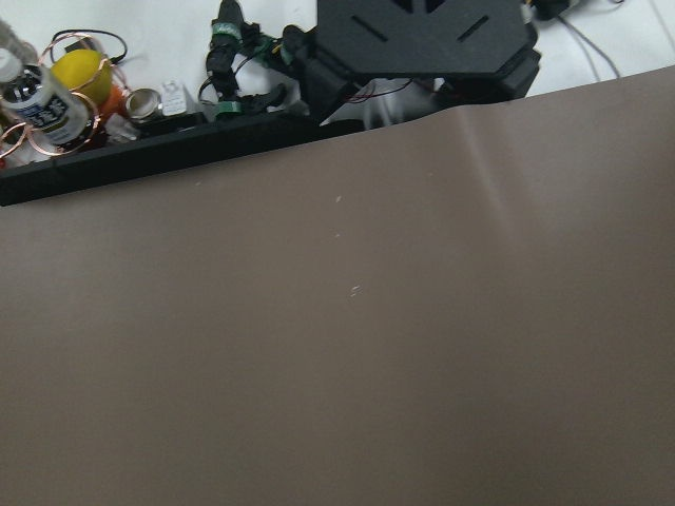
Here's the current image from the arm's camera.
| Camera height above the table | 0.507 metres |
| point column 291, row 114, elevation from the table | 0.040 metres |
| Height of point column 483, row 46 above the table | 0.025 metres |
